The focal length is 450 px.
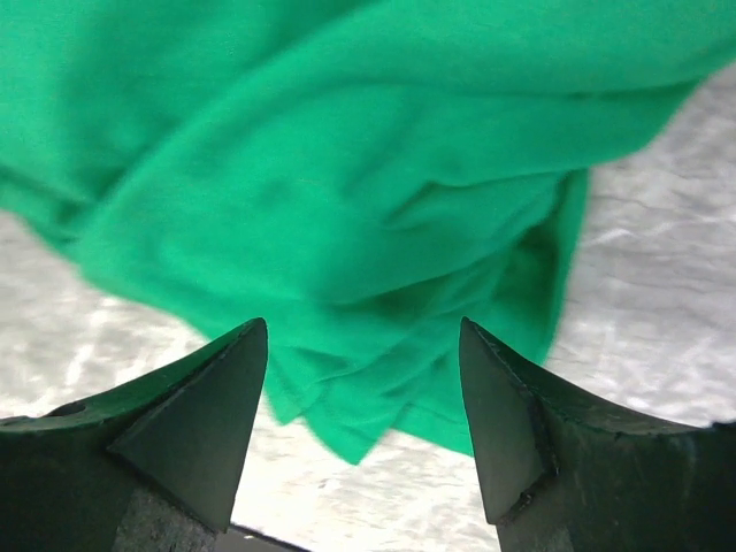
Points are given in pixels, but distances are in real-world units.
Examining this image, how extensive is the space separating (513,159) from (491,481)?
8.8cm

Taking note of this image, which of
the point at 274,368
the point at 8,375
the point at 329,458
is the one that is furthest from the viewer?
the point at 8,375

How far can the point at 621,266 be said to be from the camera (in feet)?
0.560

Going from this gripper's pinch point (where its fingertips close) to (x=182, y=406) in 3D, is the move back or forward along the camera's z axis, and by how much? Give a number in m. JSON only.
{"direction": "back", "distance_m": 0.064}

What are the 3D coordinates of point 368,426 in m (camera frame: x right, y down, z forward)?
(-0.004, 0.074, 0.219)

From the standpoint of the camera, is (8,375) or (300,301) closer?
(300,301)

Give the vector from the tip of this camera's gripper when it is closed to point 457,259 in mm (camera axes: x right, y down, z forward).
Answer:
(33, -23, 9)

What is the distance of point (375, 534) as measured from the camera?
277 millimetres

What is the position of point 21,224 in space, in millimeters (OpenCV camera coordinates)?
(-181, -25, 227)

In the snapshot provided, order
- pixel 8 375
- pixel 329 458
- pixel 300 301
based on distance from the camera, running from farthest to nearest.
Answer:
pixel 8 375, pixel 329 458, pixel 300 301

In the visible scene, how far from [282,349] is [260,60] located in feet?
0.406

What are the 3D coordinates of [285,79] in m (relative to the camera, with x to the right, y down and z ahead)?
(-0.023, -0.048, 0.112)

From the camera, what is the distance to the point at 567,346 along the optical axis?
0.191 meters

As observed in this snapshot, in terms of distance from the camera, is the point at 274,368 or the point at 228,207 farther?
the point at 274,368

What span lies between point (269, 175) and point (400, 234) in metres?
0.046

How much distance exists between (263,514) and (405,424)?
5.42 inches

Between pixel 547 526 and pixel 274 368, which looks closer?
pixel 547 526

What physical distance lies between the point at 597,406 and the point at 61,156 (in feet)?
0.503

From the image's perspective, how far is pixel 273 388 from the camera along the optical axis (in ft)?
0.705

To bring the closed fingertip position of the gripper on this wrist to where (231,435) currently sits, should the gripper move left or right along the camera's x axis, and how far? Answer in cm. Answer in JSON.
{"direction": "left", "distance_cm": 3.1}

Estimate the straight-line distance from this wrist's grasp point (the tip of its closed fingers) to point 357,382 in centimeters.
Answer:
5.9

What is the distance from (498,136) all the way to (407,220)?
0.124ft

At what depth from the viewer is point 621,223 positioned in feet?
0.537

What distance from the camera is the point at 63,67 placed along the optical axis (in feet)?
0.367

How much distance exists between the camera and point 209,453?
99 mm

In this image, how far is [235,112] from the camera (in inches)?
4.68

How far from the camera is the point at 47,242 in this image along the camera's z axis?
0.205 metres
